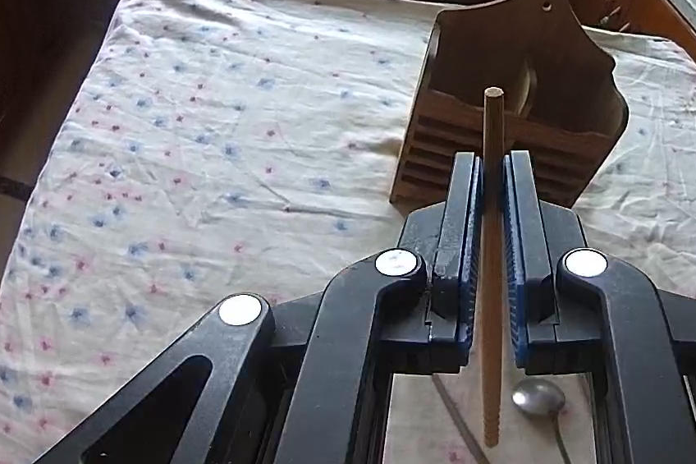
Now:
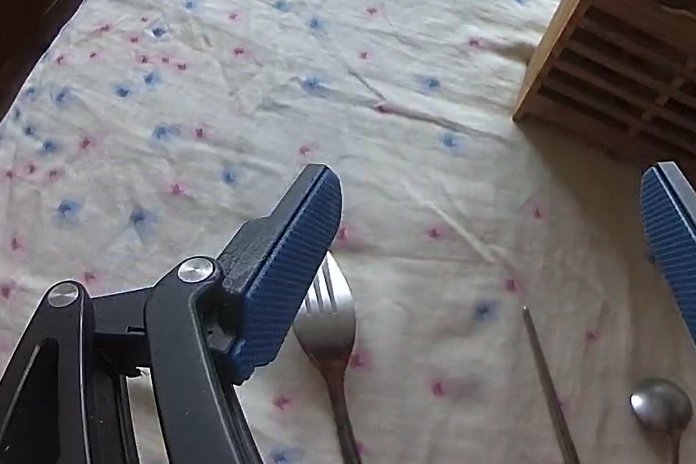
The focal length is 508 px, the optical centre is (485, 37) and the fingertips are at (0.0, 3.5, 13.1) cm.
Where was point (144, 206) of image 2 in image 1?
[133, 304]
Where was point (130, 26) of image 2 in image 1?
[92, 171]
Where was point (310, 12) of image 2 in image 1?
[224, 142]
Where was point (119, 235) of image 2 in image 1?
[120, 327]
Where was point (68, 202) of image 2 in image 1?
[78, 309]
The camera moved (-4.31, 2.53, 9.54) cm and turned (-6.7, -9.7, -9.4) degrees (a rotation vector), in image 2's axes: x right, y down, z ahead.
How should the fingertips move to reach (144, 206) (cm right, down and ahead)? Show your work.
Same point in image 1: (133, 304)
Lens distortion: too large to triangulate
Depth ≈ 18.5 cm
Right of the camera ≈ -15.7 cm
Down from the camera ≈ 7.8 cm
Offset = (right, down, depth) - fingertips = (-15.7, 7.8, 18.5) - (0.0, 3.5, 13.1) = (-15.7, 4.3, 5.4) cm
Between the fingers? no
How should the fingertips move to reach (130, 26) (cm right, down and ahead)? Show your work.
Same point in image 1: (92, 171)
Lens distortion: too large to triangulate
Depth ≈ 24.7 cm
Right of the camera ≈ -21.0 cm
Down from the camera ≈ -0.6 cm
Offset = (right, down, depth) - fingertips = (-21.0, -0.6, 24.7) - (0.0, 3.5, 13.1) = (-21.0, -4.1, 11.6) cm
Between the fingers? no
